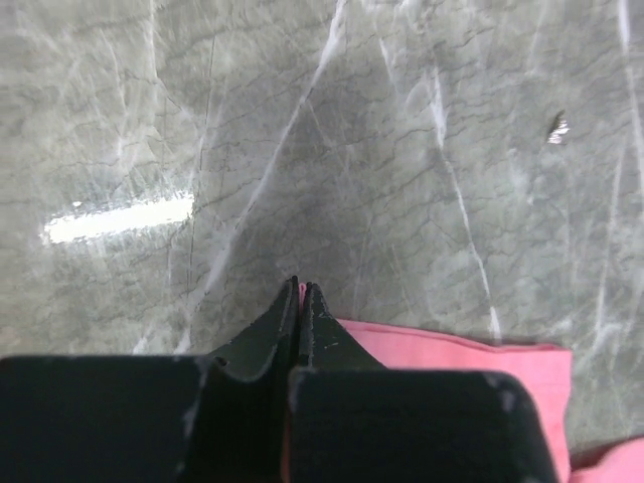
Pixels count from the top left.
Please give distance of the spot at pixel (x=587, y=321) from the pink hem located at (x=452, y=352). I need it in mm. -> 79 mm.
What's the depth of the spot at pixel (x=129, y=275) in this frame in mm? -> 146 mm.
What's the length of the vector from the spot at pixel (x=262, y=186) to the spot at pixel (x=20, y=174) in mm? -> 82 mm.
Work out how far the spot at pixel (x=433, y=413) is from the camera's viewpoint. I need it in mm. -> 31 mm.
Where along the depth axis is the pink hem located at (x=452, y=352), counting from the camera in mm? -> 180 mm.
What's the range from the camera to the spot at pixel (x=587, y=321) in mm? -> 199 mm.
